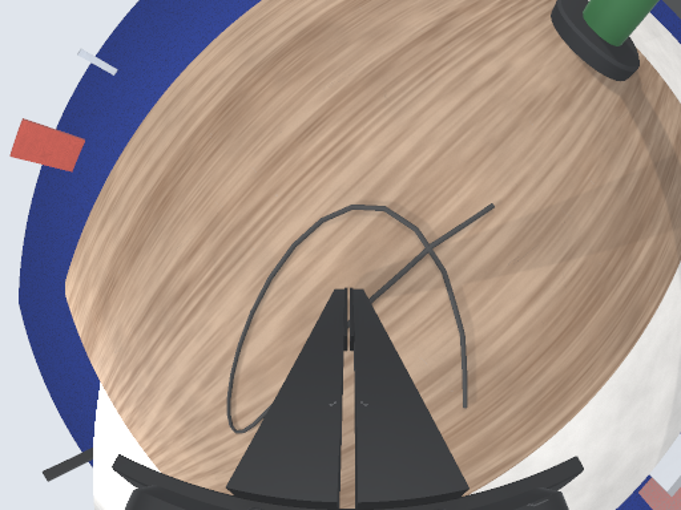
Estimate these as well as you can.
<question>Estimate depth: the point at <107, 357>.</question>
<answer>~20.5 centimeters</answer>
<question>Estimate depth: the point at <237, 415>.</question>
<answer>~16.4 centimeters</answer>
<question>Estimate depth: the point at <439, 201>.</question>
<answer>~13.8 centimeters</answer>
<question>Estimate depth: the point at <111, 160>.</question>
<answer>~140.6 centimeters</answer>
